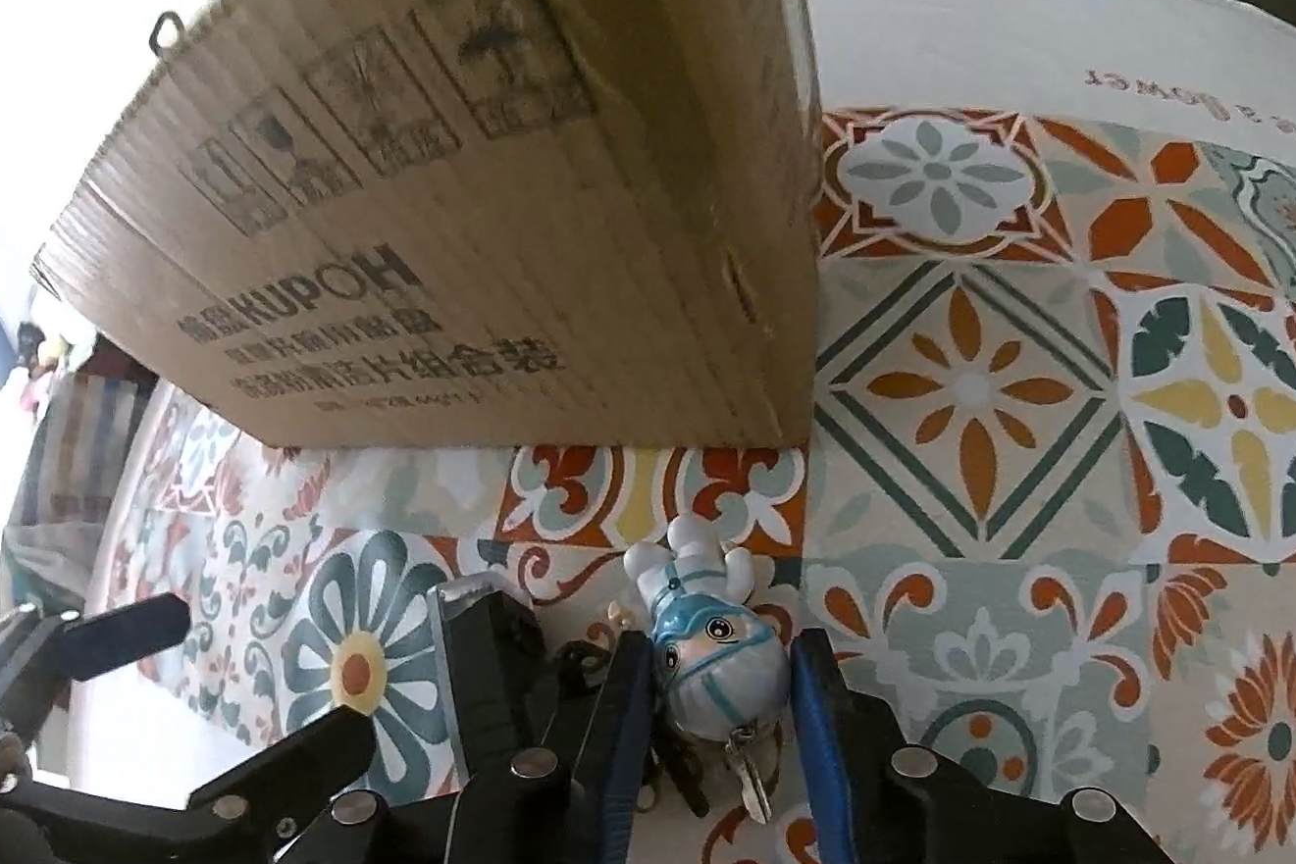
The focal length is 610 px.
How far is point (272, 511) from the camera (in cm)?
20.8
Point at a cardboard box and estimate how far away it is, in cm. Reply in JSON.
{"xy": [480, 168], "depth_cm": 7.4}
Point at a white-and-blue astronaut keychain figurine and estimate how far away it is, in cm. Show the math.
Position in the image: (720, 659)
Edges: (660, 685), (785, 653)
Size in the image = √((785 - 660)² + (685 - 653)²) = 129 px
Actual size ≈ 2.5 cm
Distance from the camera = focal length · actual size / size in the image = 610 · 2.5 / 129 = 11.8 cm
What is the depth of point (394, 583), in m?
0.177
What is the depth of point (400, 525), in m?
0.185
